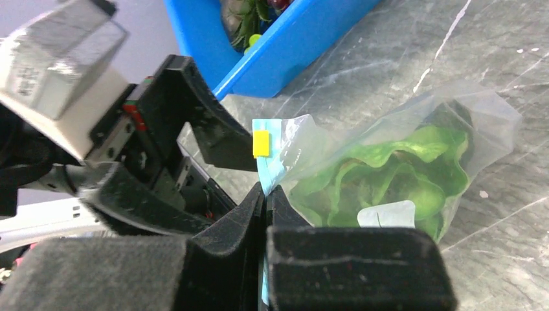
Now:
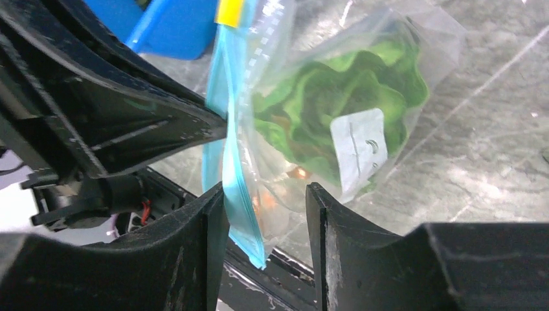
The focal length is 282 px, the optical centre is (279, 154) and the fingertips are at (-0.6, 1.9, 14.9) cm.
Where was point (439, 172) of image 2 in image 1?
[497, 267]
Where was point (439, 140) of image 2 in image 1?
[503, 234]
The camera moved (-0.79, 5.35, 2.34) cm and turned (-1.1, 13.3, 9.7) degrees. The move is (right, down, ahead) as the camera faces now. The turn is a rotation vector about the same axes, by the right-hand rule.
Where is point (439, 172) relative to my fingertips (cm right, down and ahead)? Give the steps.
Match in image 1: (497, 267)
Lens distortion: small
Corrected for the turn = (497, 267) rotated by (1.1, -13.3, -9.7) degrees = (419, 218)
Shift in y = 218 − 172 = 46 px
Pixels from centre = 218 − 154 = 64 px
Depth = (focal length × move down − pixels from centre × move ahead) / shift = (282 × 5.35 − 64 × 2.34) / 46 = (1508.7 − 149.76) / 46 = 1358.94 / 46 = 29.5 cm
Right of the camera ≈ 16.9 cm
Down from the camera ≈ 1.9 cm
Offset = (right, down, depth) − fingertips = (16.9, 1.9, 29.5) − (-0.6, 1.9, 14.9) = (17.5, 0.0, 14.6) cm
Would the fingertips close on that exact spot? no
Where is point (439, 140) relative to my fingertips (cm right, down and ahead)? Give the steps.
Match in image 1: (503, 234)
Lens distortion: small
Corrected for the turn = (503, 234) rotated by (1.1, -13.3, -9.7) degrees = (419, 189)
Shift in y = 189 − 140 = 49 px
Pixels from centre = 189 − 154 = 35 px
Depth = (focal length × move down − pixels from centre × move ahead) / shift = (282 × 5.35 − 35 × 2.34) / 49 = (1508.7 − 81.9) / 49 = 1426.8 / 49 = 29.1 cm
Right of the camera ≈ 16.7 cm
Down from the camera ≈ -1.4 cm
Offset = (right, down, depth) − fingertips = (16.7, -1.4, 29.1) − (-0.6, 1.9, 14.9) = (17.3, -3.3, 14.2) cm
Would the fingertips close on that exact spot? no
